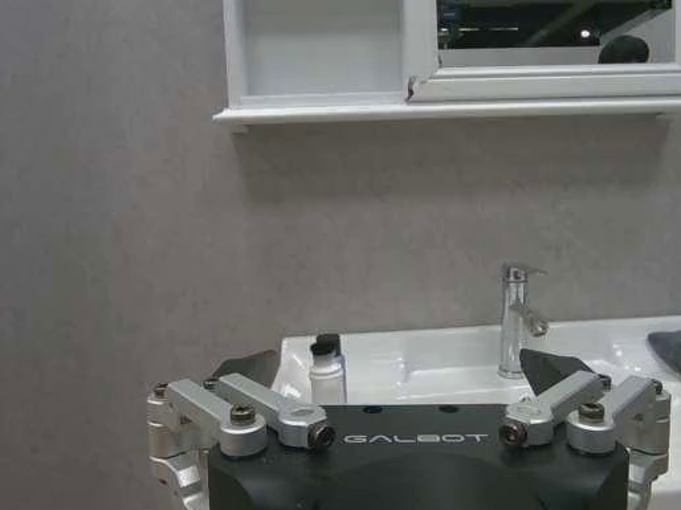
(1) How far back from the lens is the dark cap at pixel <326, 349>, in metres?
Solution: 0.600 m.
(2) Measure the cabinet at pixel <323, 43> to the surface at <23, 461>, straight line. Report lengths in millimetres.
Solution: 919 mm.
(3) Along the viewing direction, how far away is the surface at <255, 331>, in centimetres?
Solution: 94.2 cm.
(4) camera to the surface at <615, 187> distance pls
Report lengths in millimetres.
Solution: 910 mm.
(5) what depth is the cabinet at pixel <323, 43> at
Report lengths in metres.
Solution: 0.882 m.
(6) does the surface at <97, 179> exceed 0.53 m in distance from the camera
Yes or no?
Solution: Yes.
